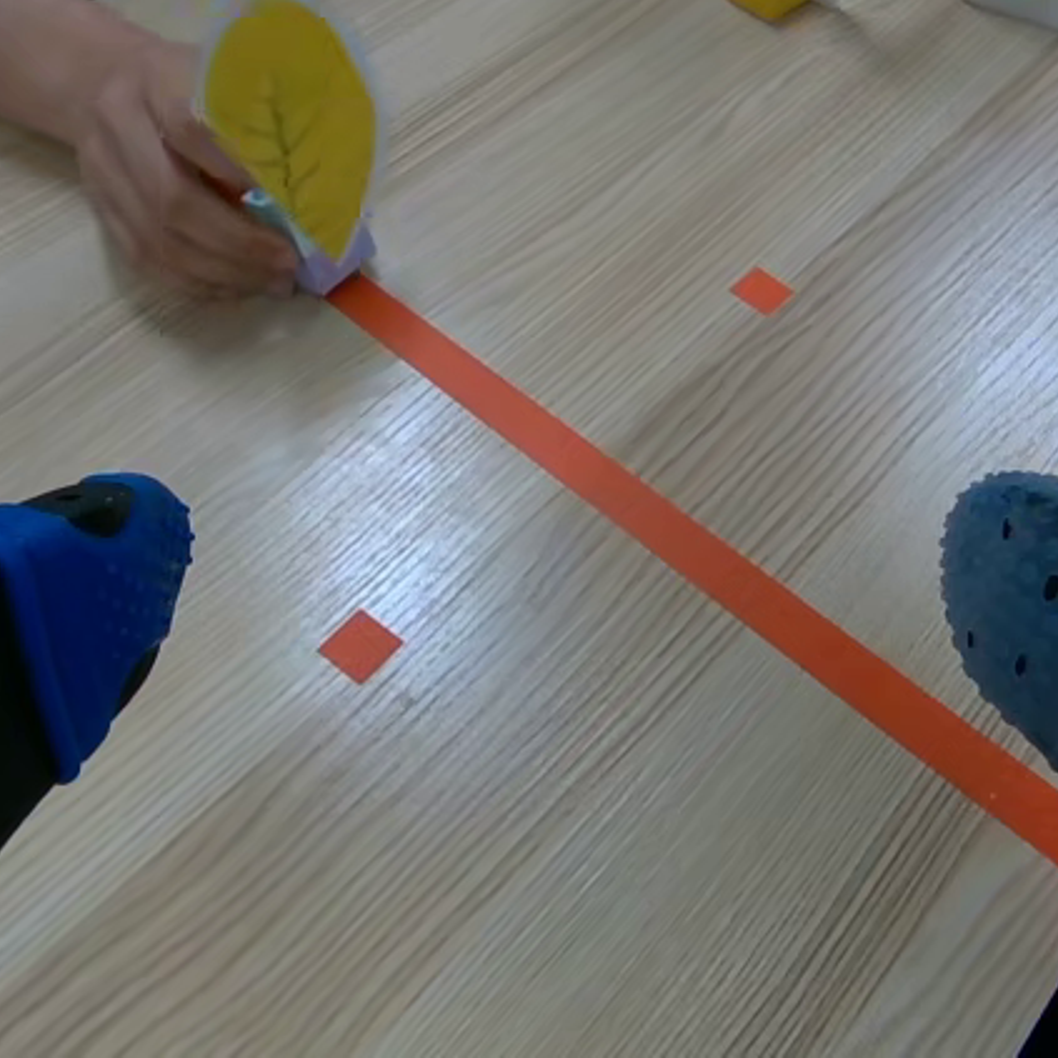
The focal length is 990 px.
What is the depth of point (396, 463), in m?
0.360
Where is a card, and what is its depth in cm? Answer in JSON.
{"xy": [288, 123], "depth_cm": 31.6}
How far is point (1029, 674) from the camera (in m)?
0.096
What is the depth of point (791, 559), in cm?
33.4
